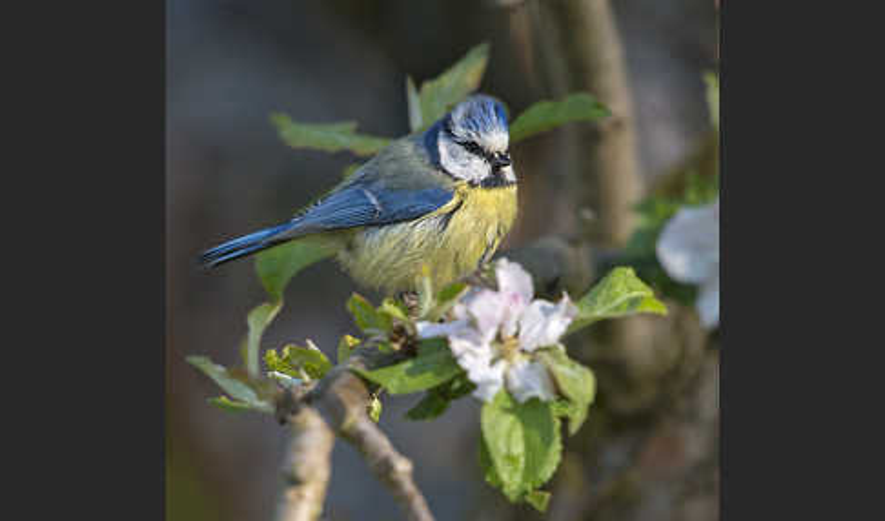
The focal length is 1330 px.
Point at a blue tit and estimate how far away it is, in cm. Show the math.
Position in the image: (412, 204)
Edges: (204, 263), (510, 164)
Span in pixels = √((510 − 204)² + (263 − 164)²) = 322 px
Physical span ≈ 11.4 cm
Distance = focal length × physical span ÷ span in pixels = 1330 × 11.4 ÷ 322 = 47.1 cm
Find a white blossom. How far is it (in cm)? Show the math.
Position in the image: (505, 336)
Edges: (490, 399), (508, 261)
Span in pixels = √((508 − 490)² + (399 − 261)²) = 139 px
Physical span ≈ 3.7 cm
Distance = focal length × physical span ÷ span in pixels = 1330 × 3.7 ÷ 139 = 35.4 cm
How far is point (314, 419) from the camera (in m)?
0.33
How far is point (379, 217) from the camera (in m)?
0.47
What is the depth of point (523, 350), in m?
0.35
